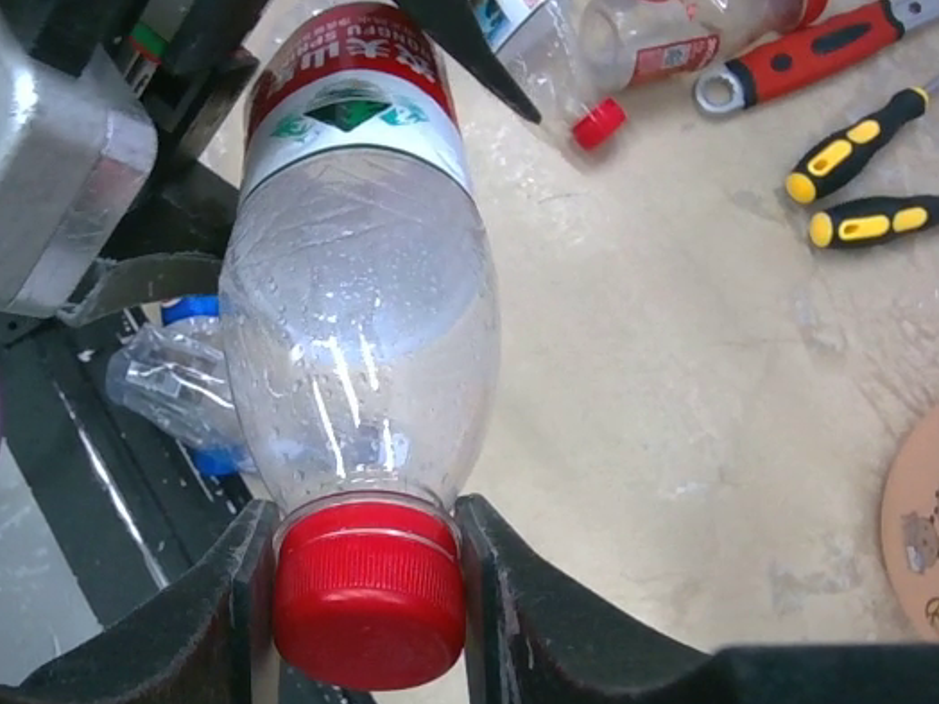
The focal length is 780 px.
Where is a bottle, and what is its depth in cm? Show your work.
Position in the image: (361, 317)
Endpoints: (225, 354), (497, 337)
Span in the image = sqrt((497 - 225)^2 + (354 - 337)^2) = 273 px
Real span: about 5.4 cm
Distance = focal length * real span / span in the image = 780 * 5.4 / 273 = 15.4 cm
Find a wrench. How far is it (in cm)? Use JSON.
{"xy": [809, 54], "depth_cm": 49.5}
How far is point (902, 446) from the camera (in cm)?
47.6
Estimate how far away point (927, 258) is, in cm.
48.9
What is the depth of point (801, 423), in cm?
48.2
